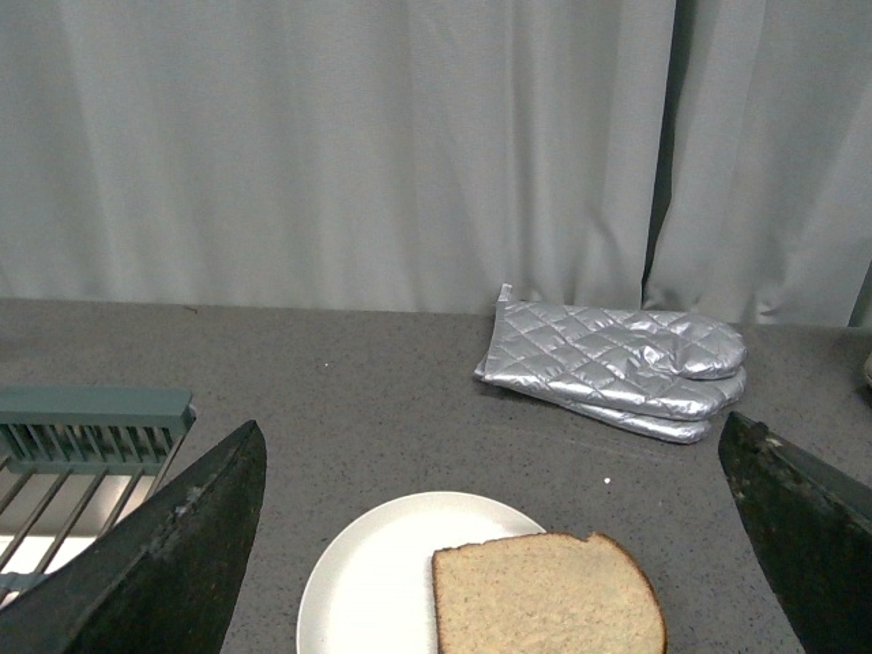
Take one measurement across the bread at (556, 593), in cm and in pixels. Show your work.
Real span ≈ 13.9 cm
Opposite edges: (433, 593), (654, 593)
Span in pixels = 654 - 433 = 221 px
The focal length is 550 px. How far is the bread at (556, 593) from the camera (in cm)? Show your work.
Depth = focal length * real span / span in pixels = 550 * 13.9 / 221 = 34.6 cm
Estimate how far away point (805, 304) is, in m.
0.648
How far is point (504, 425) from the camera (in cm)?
50.4
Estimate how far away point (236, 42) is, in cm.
52.1
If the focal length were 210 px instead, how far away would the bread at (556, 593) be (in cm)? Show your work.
Depth = focal length * real span / span in pixels = 210 * 13.9 / 221 = 13.2 cm
